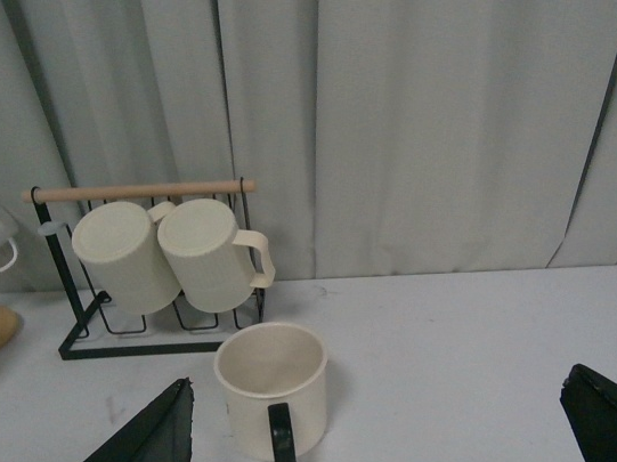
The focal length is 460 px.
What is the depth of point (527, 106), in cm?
51.3
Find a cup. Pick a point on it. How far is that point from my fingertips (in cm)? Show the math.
Where the fingertips would meet: at (359, 381), depth ≈ 10.0 cm
Cup: at (243, 411), depth ≈ 35.3 cm
Ahead = object depth - fingertip depth = 35.3 - 10.0 = 25.3 cm
Right of the fingertips ≈ -7.0 cm
Down from the fingertips ≈ 8.0 cm
Straight-line distance = √(ahead² + right² + down²) = √(25.3² + (-7.0)² + 8.0²) = 27.4 cm
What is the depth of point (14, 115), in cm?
48.2
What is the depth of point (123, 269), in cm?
41.9
